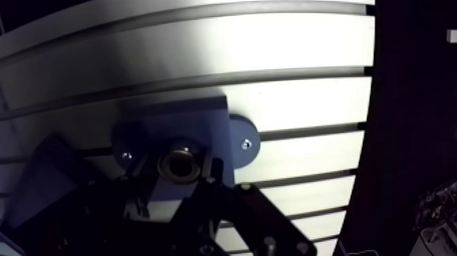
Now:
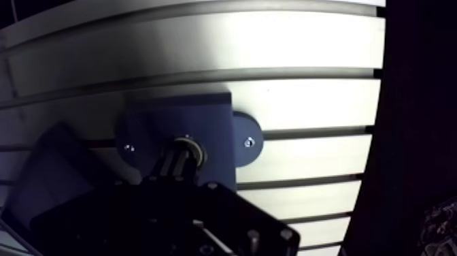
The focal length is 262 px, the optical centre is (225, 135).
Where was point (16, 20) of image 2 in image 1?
[3, 32]
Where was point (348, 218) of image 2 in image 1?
[344, 212]
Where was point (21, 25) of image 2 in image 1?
[8, 37]
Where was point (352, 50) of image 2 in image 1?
[343, 48]
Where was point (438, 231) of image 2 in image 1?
[433, 216]
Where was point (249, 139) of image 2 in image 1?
[246, 141]
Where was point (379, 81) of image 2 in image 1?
[370, 78]
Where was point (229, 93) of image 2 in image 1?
[224, 96]
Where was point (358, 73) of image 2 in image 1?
[349, 72]
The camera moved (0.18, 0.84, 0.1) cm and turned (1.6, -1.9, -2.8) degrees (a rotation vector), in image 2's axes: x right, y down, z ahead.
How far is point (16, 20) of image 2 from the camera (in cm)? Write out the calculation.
In image 1: (3, 32)
Lens distortion: too large to triangulate
Estimated depth ≈ 15.8 cm
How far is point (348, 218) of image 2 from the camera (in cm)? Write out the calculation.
In image 1: (344, 212)
Lens distortion: too large to triangulate
Estimated depth ≈ 25.0 cm
